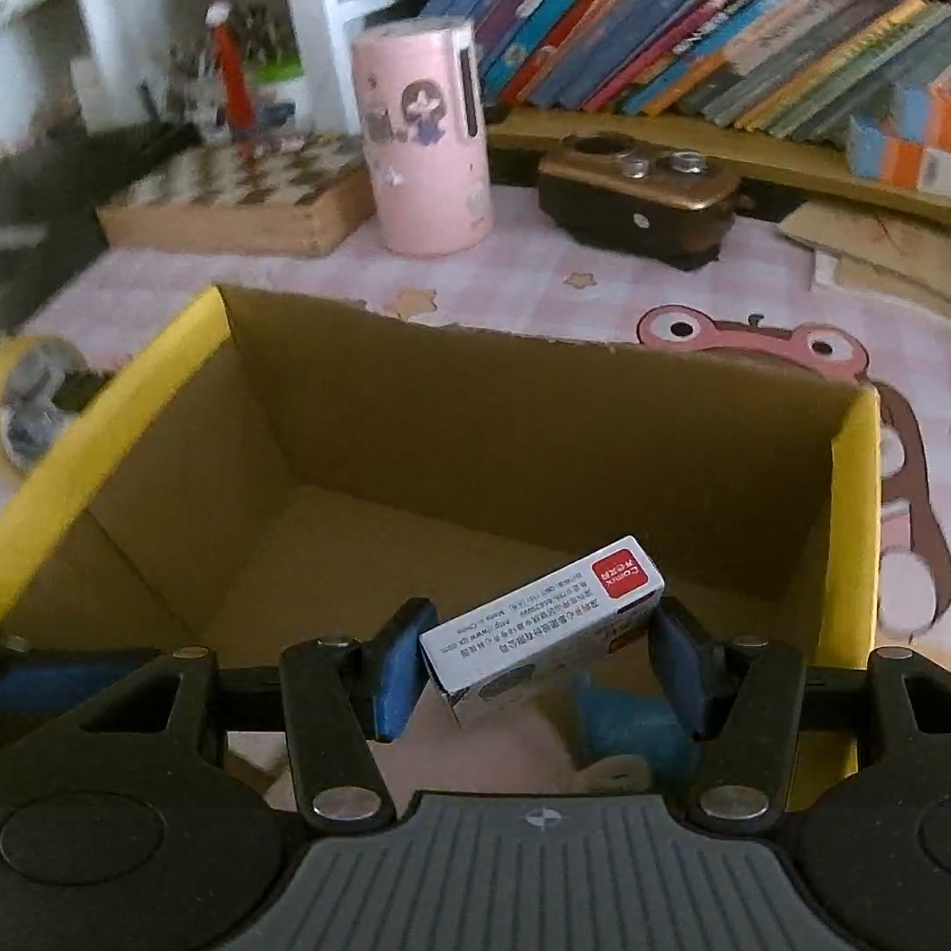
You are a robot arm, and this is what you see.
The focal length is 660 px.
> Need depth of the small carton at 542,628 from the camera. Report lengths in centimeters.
approximately 12.6cm
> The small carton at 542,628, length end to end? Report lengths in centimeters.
approximately 5.0cm
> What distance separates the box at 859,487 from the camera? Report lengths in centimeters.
approximately 15.3cm
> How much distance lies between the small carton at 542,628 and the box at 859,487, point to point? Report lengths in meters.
approximately 0.089m
